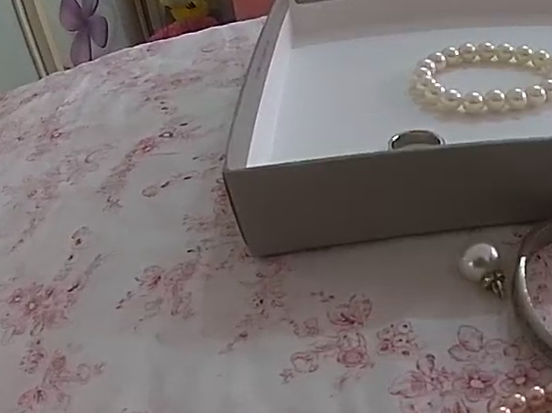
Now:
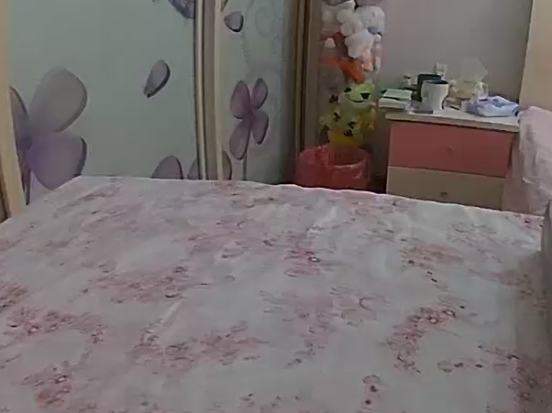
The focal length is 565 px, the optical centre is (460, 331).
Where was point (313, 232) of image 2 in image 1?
[62, 109]
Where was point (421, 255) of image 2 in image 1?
[159, 89]
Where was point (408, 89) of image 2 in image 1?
out of view
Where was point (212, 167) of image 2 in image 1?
hidden
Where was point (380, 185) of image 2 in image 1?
hidden
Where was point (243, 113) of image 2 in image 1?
[77, 24]
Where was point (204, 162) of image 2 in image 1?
hidden
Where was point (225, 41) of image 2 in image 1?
out of view
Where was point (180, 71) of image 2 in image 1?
out of view
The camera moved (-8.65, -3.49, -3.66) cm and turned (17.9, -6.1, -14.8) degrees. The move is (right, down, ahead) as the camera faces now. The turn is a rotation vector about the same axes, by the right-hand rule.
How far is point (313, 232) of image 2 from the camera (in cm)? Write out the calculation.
Match in image 1: (62, 109)
Lens distortion: too large to triangulate
Depth by eye ≈ 36.5 cm
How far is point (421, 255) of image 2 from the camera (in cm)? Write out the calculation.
Match in image 1: (159, 89)
Lens distortion: too large to triangulate
Depth by eye ≈ 35.3 cm
